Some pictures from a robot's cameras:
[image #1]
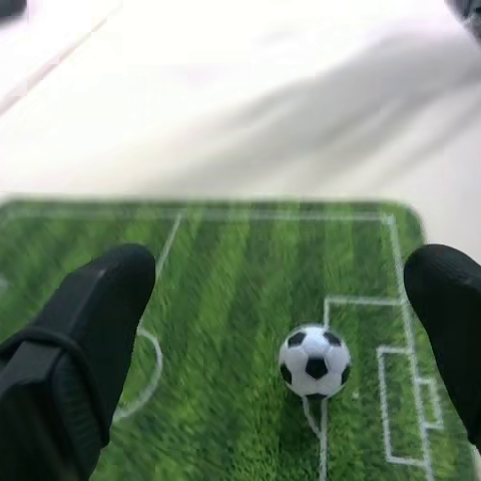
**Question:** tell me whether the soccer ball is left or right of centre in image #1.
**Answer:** right

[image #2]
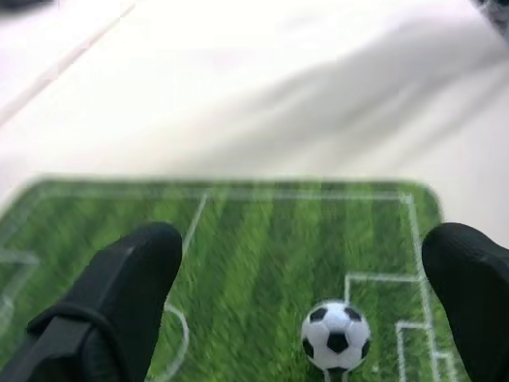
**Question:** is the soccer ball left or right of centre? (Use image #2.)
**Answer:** right

